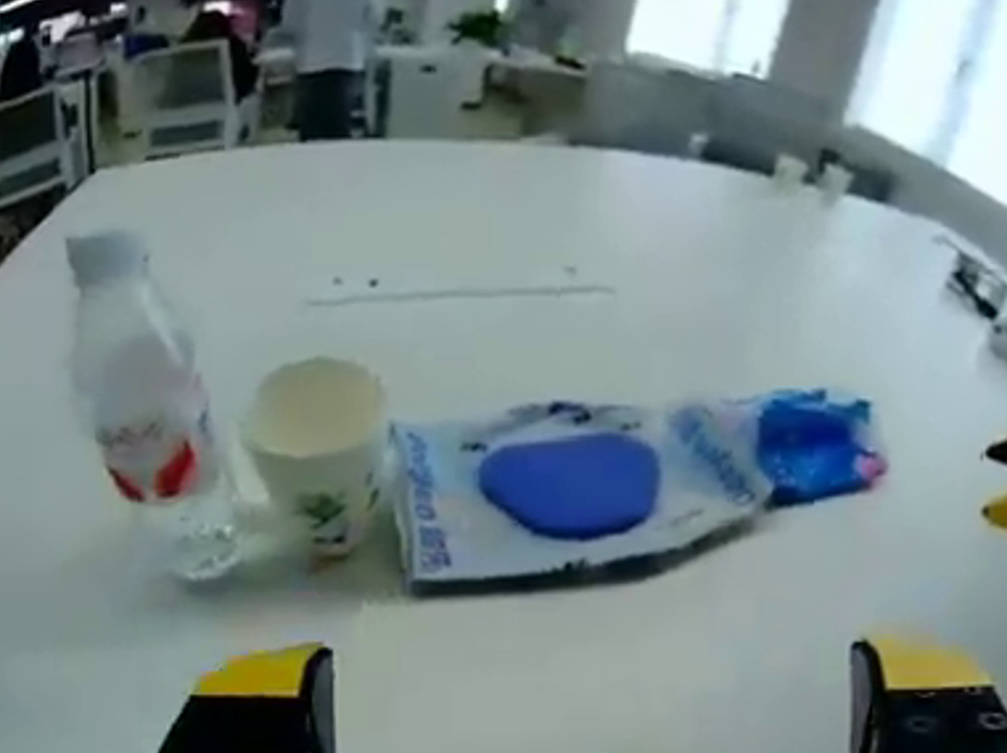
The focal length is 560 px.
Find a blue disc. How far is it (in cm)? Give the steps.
Position in the image: (566, 484)
Endpoints: (485, 495), (659, 480)
Apparent size = √((659 − 485)² + (495 − 480)²) = 175 px
True size ≈ 10.3 cm
Depth = focal length × true size ÷ apparent size = 560 × 10.3 ÷ 175 = 33.0 cm
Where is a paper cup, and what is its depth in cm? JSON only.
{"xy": [318, 450], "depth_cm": 22.1}
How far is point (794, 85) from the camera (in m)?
2.549
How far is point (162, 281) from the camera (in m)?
0.422
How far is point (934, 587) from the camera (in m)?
0.310
